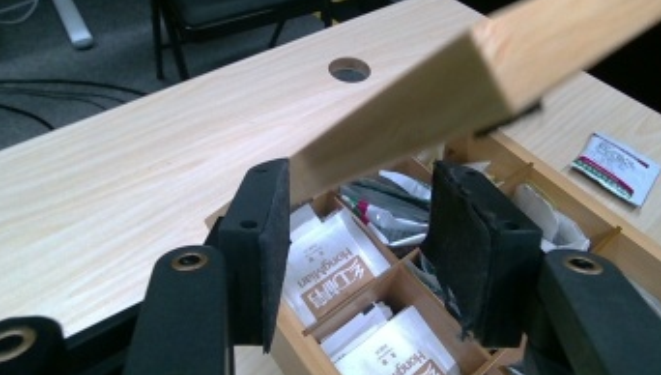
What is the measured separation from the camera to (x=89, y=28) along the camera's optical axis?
1.579 meters

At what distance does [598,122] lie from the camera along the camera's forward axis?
0.458 meters

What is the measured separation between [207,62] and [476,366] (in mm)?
1475

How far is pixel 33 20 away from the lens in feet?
5.206

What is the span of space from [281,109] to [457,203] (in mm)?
369

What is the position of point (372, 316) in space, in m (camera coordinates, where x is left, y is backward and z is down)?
(-0.025, -0.257, 0.078)

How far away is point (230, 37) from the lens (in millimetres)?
1605

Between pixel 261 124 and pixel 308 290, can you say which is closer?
pixel 308 290

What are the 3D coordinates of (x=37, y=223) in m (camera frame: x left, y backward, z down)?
(0.237, -0.334, 0.029)

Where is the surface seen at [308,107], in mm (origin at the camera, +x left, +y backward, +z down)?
(24, -445, -86)

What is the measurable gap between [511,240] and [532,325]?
16 mm

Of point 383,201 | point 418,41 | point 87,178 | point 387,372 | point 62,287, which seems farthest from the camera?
point 418,41

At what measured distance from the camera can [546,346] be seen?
0.072 metres

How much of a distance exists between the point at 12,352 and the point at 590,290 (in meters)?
0.080

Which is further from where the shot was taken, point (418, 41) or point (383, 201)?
point (418, 41)

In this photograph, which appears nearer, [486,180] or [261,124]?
[486,180]

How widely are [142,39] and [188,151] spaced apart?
1405mm

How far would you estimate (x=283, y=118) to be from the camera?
0.430m

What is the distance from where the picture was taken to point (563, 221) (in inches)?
11.73

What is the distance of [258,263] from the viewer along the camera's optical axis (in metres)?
0.075

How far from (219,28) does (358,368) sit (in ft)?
3.003

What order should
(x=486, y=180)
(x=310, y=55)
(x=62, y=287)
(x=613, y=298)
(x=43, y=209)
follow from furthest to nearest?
(x=310, y=55) → (x=43, y=209) → (x=62, y=287) → (x=486, y=180) → (x=613, y=298)

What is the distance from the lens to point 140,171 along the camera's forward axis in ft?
1.230
